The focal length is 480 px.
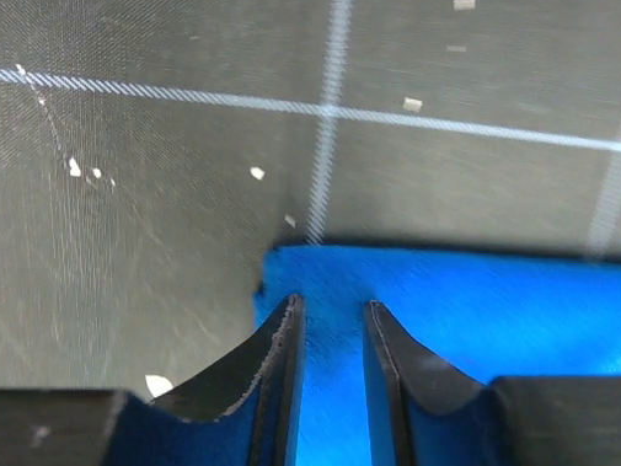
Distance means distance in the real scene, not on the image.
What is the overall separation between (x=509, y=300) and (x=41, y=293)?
14.7 centimetres

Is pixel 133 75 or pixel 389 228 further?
pixel 389 228

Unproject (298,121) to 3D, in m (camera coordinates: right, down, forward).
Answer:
(-0.003, -0.032, 0.142)

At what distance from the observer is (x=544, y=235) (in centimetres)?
16.4

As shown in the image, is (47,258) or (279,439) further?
(47,258)

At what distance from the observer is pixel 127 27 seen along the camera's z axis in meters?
0.129

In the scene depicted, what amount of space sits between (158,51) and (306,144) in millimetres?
47

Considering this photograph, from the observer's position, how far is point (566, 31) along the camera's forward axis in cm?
14.3

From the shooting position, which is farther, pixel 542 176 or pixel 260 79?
pixel 542 176

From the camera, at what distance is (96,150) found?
0.138m

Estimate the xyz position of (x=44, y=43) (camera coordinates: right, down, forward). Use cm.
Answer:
(-6.7, -4.8, 12.8)

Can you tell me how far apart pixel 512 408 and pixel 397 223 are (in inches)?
4.95

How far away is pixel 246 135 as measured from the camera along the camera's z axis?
14.1 centimetres

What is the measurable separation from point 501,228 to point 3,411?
0.507ft

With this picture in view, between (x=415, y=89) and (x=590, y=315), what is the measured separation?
3.90 inches

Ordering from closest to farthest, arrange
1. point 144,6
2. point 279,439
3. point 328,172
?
point 279,439, point 144,6, point 328,172

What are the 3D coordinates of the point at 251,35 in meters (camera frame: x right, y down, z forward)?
(-0.016, -0.053, 0.133)

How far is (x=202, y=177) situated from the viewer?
0.144 meters

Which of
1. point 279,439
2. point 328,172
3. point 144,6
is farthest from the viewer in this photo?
point 328,172

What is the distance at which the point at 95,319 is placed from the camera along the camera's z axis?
15.3cm

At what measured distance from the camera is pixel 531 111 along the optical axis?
14.9cm

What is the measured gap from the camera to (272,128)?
5.57 inches

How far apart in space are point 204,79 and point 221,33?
0.50 inches
